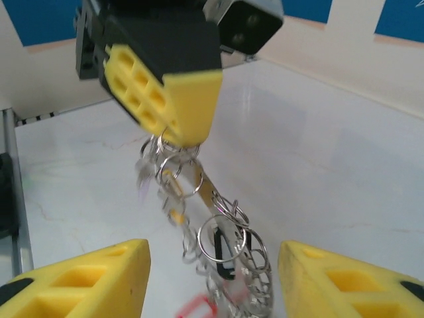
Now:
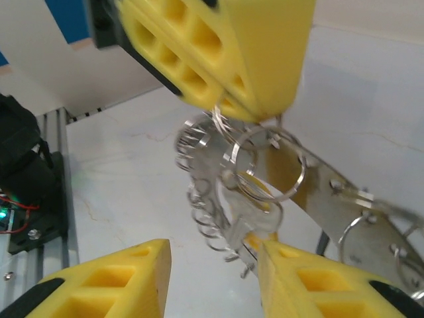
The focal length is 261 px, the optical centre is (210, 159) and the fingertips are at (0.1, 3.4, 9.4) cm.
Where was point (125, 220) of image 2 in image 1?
[79, 220]
